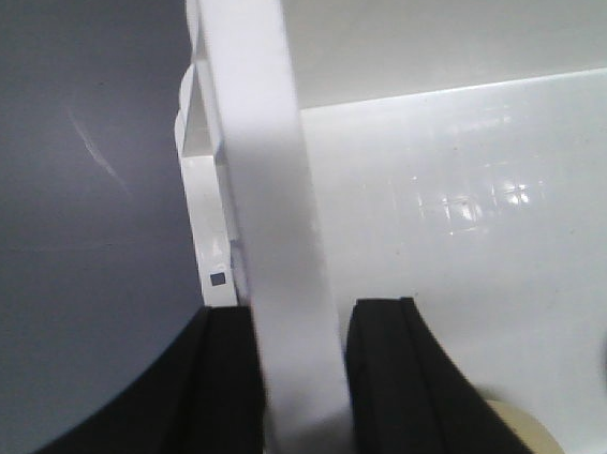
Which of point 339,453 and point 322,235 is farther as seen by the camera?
point 322,235

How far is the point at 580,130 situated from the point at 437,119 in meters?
0.108

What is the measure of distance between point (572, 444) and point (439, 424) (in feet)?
1.141

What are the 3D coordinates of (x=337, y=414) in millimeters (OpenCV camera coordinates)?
(5, 29, 84)

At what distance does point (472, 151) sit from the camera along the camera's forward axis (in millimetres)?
354

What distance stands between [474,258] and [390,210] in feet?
0.213

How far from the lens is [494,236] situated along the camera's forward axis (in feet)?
1.165

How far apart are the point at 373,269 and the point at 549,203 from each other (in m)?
0.134

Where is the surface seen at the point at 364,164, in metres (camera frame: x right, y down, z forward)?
(0.038, -0.040, 0.336)

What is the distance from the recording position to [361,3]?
0.173 metres

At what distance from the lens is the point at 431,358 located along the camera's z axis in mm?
88

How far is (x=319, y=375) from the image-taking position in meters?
0.083

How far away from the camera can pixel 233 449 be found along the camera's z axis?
0.072m

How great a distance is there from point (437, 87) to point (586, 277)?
0.166 metres

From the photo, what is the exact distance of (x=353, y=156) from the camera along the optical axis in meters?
0.335

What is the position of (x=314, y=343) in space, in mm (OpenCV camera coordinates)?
(2, 18, 83)

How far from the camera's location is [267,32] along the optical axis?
0.277 ft

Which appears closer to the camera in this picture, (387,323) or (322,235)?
(387,323)

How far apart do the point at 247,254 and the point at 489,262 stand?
0.300 metres

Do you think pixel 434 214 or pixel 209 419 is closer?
pixel 209 419

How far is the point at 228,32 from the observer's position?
0.273 feet
